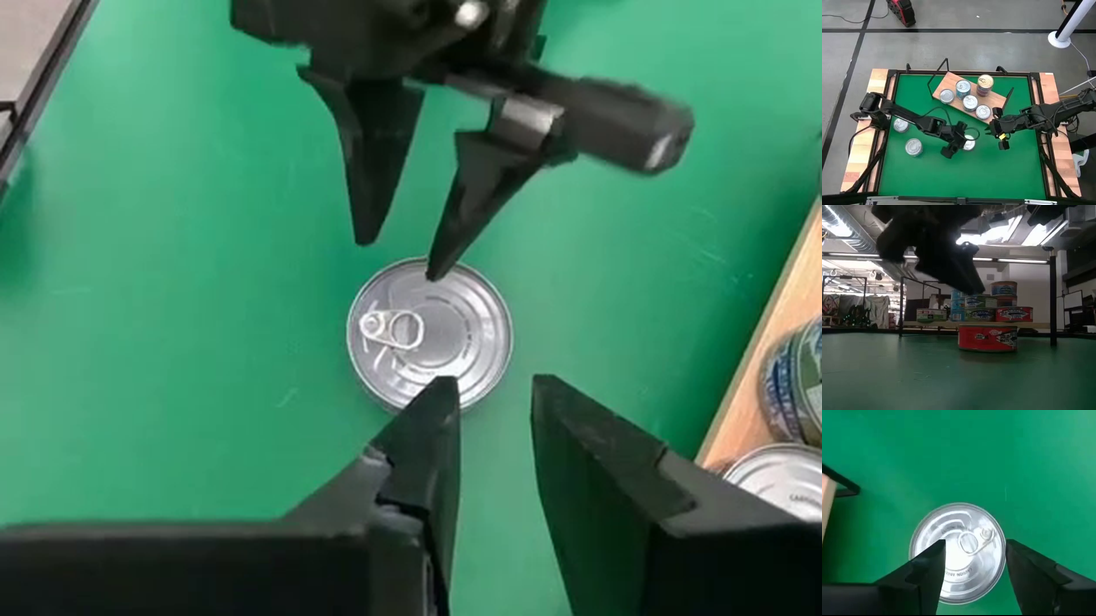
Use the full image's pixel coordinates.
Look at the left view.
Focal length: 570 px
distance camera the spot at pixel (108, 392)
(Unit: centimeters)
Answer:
Its depth is about 31.0 cm.
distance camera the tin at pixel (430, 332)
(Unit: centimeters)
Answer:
Its depth is about 28.5 cm.
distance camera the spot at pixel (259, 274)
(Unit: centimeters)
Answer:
Its depth is about 33.8 cm.
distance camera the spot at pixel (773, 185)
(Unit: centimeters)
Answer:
Its depth is about 37.8 cm.
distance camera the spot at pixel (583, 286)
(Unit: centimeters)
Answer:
Its depth is about 34.3 cm.
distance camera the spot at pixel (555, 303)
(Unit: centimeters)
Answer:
Its depth is about 33.8 cm.
